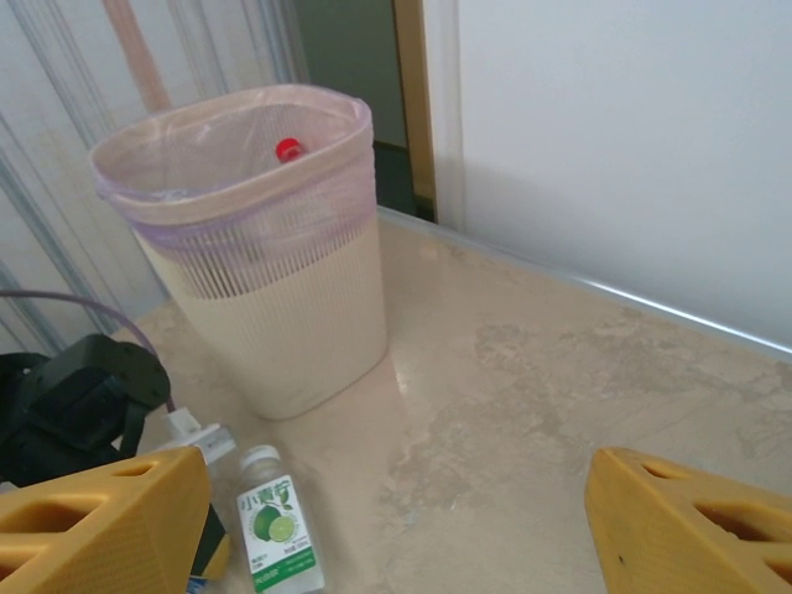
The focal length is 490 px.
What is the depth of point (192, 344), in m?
0.694
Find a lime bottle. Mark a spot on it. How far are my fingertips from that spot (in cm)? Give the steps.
Where the fingertips would meet: at (396, 469), depth: about 9.4 cm
Lime bottle: at (279, 541), depth: about 42.0 cm
Forward = object depth - fingertip depth = 42.0 - 9.4 = 32.6 cm
Right of the fingertips: about -10.0 cm
Down from the fingertips: about 18.1 cm
Distance = sqrt(forward^2 + right^2 + down^2) = sqrt(32.6^2 + (-10.0)^2 + 18.1^2) = 38.6 cm
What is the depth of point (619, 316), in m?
0.637
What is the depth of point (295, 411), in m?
0.567
